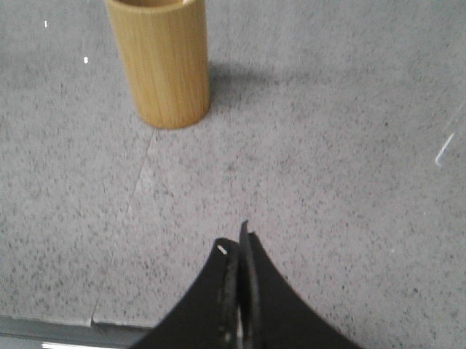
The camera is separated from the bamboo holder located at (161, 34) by 11.0in.
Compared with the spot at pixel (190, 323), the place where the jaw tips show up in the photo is higher.
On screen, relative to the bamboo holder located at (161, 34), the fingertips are lower.
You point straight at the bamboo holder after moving 2.3in left and 2.7in up.
